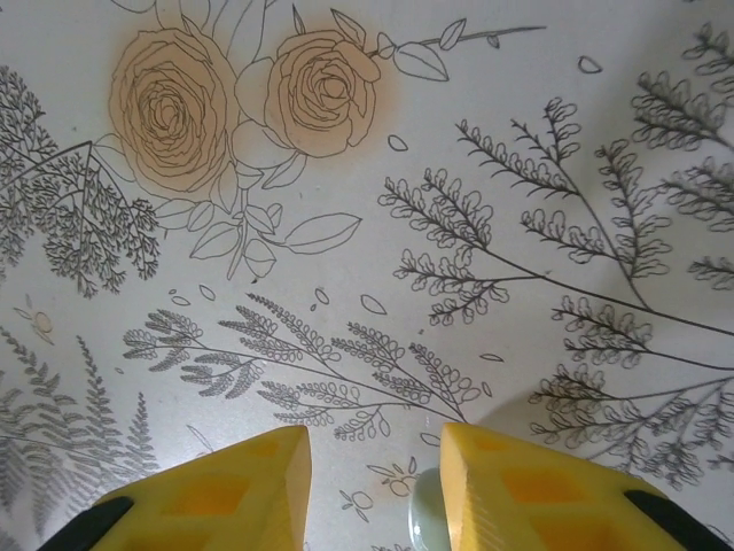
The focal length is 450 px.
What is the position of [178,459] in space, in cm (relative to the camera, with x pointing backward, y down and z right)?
(-14.5, 6.0, -6.3)

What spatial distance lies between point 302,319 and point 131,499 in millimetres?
57

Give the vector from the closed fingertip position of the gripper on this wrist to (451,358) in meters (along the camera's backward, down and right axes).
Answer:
(-0.010, -0.016, 0.017)

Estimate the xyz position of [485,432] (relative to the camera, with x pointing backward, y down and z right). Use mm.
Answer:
(-85, 30, 22)

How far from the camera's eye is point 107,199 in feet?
0.411

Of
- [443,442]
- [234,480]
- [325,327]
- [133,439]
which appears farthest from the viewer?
[133,439]

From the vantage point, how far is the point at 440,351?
0.339ft

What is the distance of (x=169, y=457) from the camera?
0.480ft

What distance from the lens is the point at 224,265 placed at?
0.386 ft

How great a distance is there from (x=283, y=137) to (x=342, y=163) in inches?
0.61

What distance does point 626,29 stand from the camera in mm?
76

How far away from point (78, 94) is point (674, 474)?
0.171 metres

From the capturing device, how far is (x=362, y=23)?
0.090 m

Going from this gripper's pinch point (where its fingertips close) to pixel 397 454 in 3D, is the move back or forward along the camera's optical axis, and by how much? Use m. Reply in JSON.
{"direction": "forward", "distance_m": 0.022}

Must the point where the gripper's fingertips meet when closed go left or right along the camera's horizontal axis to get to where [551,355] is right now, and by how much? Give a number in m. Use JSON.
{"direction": "right", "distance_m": 0.037}

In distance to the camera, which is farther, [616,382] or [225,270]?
[225,270]

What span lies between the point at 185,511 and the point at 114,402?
102 mm

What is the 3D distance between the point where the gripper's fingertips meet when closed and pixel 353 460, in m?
0.031

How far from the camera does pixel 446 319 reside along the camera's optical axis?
0.331 feet

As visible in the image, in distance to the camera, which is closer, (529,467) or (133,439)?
(529,467)

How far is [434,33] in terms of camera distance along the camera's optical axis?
86 mm

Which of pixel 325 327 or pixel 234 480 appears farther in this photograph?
pixel 325 327

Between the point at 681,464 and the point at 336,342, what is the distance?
0.079m

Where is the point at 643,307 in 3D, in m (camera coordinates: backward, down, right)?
(-0.086, 0.006, 0.053)

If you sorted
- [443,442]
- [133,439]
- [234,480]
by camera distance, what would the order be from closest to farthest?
1. [234,480]
2. [443,442]
3. [133,439]

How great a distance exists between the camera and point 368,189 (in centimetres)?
9.9
